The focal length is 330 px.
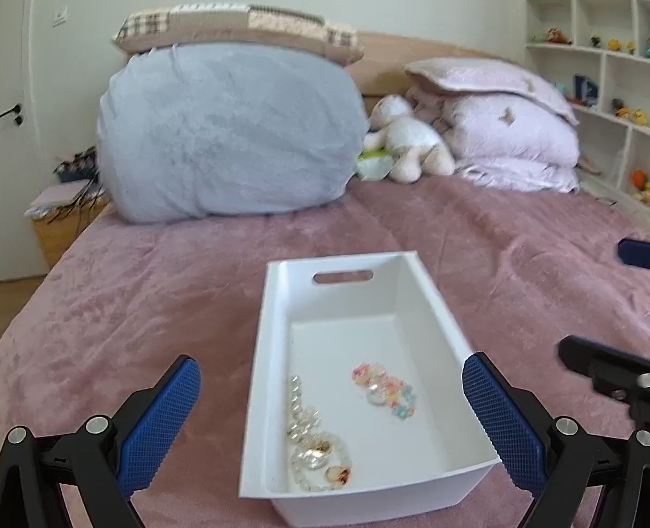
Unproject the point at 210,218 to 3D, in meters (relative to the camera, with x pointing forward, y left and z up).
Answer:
(0.705, 0.260, 0.104)

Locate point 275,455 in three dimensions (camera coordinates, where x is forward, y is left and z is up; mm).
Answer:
(222, 39, -149)

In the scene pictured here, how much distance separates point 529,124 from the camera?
0.840 metres

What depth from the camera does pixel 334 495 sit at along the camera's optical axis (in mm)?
159

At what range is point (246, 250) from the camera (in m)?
0.598

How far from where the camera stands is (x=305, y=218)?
2.376ft

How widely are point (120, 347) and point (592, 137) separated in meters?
1.828

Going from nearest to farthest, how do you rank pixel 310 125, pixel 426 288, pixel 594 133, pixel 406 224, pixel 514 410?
pixel 514 410 < pixel 426 288 < pixel 310 125 < pixel 406 224 < pixel 594 133

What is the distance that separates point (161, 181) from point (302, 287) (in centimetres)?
38.8

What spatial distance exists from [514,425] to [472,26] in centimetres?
179.1

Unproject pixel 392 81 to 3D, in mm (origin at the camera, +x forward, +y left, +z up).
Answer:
(1255, -295, 799)

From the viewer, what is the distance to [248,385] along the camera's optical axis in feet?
1.097

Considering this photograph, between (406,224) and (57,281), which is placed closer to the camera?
(57,281)

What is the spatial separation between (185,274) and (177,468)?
13.29 inches

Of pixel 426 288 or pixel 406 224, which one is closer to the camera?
pixel 426 288

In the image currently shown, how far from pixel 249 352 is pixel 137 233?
43.7cm

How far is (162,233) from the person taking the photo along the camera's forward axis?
63.5 cm

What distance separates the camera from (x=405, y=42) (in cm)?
117.6

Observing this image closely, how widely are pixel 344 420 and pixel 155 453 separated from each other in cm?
26.9

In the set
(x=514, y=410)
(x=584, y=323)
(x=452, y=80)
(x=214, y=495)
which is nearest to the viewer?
(x=514, y=410)

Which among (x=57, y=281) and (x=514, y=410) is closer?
(x=514, y=410)

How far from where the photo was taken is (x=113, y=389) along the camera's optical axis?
298mm

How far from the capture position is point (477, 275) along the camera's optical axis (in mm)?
490
